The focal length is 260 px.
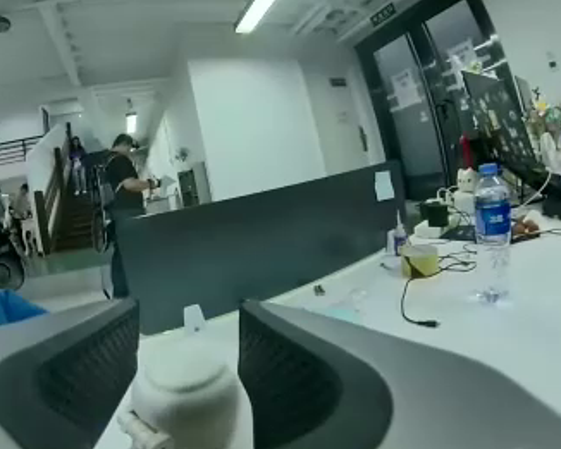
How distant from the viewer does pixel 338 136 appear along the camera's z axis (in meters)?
3.384

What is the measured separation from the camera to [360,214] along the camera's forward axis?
0.754m

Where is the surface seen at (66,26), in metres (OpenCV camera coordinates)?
(-1.927, -1.912, 1.463)

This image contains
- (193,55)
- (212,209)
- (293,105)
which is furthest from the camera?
(293,105)

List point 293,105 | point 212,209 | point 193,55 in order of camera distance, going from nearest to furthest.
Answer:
point 212,209 < point 193,55 < point 293,105

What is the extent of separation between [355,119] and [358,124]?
0.290 feet

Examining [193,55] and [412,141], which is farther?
[412,141]

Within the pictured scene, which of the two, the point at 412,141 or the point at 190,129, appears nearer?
the point at 190,129

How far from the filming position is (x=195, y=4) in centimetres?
197.1

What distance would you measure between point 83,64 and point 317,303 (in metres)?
3.603

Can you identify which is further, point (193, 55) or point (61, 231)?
point (61, 231)

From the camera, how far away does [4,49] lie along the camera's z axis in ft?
4.136

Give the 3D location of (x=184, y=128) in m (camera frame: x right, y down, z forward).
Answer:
(-1.074, -1.127, 2.758)

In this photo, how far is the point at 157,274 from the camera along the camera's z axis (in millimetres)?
457

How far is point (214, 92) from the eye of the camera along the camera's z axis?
97.03 inches

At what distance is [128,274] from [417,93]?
3982mm

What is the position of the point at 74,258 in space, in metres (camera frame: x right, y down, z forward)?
(-2.842, 0.614, 2.959)

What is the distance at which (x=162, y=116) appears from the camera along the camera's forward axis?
3361 mm

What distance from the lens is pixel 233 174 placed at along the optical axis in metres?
2.634

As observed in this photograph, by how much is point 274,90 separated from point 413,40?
2.072m

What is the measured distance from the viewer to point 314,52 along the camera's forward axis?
3.169 metres

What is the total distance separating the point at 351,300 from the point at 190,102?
102.42 inches

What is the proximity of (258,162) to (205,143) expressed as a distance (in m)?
0.616
